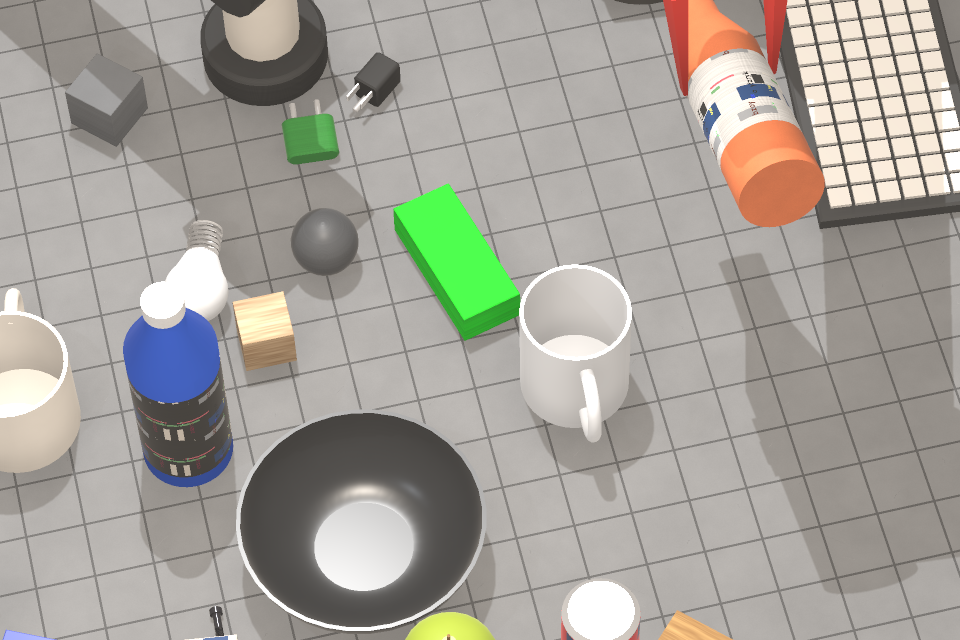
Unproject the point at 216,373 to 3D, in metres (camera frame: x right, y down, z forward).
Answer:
(-0.185, 0.038, 2.455)

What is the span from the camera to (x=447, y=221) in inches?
103.53

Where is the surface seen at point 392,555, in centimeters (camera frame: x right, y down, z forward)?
(-6.3, 16.9, 251.5)

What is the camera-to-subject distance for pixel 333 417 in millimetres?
2526

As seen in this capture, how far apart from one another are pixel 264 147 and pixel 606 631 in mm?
562

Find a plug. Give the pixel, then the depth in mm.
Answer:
(310, 137), 2691 mm

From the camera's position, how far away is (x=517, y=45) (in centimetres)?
275.2

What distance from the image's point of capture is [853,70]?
271.3 centimetres

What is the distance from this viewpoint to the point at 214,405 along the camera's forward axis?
8.130 feet

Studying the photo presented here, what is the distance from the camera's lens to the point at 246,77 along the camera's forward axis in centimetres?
269.7

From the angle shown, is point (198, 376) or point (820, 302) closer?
point (198, 376)

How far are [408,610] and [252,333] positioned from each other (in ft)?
0.810

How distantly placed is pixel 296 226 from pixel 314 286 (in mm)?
50

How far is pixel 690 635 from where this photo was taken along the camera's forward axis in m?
2.453

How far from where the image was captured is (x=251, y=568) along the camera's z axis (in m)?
2.462

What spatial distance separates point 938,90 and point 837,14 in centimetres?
10.3

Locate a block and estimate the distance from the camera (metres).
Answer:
(106,99), 2.679 metres

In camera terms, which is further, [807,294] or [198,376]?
[807,294]
